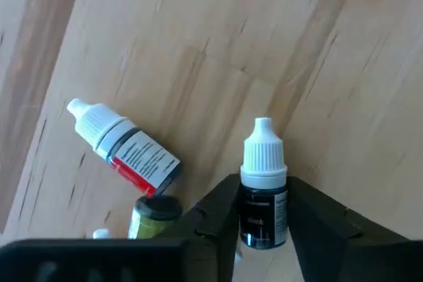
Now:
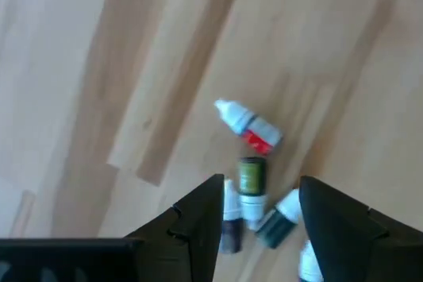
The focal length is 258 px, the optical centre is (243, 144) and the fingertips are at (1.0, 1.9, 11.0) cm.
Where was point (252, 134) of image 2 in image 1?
[120, 165]
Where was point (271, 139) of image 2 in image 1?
[153, 175]
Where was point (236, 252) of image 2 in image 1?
out of view
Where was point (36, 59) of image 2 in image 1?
out of view
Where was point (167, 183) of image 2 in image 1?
[14, 230]
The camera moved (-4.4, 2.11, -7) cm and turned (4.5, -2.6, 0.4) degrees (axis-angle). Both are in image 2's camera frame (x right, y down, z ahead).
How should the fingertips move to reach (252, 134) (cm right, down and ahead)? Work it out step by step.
Same point in image 1: (120, 165)
Lens distortion: small
Without the rotation = (120, 165) rotated by (-4.5, 2.6, -0.4) degrees = (133, 186)
Disparity in x = 133 − 252 = -119 px
Pixels from centre = 133 − 243 = -110 px
Depth = (focal length × move right − pixels from centre × move ahead) / disparity = (258 × (-4.4) − (-110) × (-7)) / (-119) = (-1135.2 − 770) / (-119) = -1905.2 / (-119) = 16.0 cm
Right of the camera = (x − centre x) × depth / focal length = (252 − 243) × 16.0 / 258 = 0.6 cm
Down from the camera = (y − centre y) × depth / focal length = (134 − 144) × 16.0 / 258 = -0.6 cm
Offset = (right, down, depth) − fingertips = (0.6, -0.6, 16.0) − (1.0, 1.9, 11.0) = (-0.4, -2.5, 5.0) cm
Between the fingers? no
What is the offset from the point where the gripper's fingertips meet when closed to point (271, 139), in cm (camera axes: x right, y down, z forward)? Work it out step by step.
Same point in image 1: (153, 175)
Lens distortion: small
Without the rotation = (153, 175) rotated by (-4.5, 2.6, -0.4) degrees = (165, 196)
Disparity in x = 165 − 271 = -106 px
Pixels from centre = 165 − 243 = -78 px
Depth = (focal length × move right − pixels from centre × move ahead) / disparity = (258 × (-4.4) − (-78) × (-7)) / (-106) = (-1135.2 − 546) / (-106) = -1681.2 / (-106) = 15.9 cm
Right of the camera = (x − centre x) × depth / focal length = (271 − 243) × 15.9 / 258 = 1.7 cm
Down from the camera = (y − centre y) × depth / focal length = (139 − 144) × 15.9 / 258 = -0.3 cm
Offset = (right, down, depth) − fingertips = (1.7, -0.3, 15.9) − (1.0, 1.9, 11.0) = (0.7, -2.2, 4.9) cm
Between the fingers? no
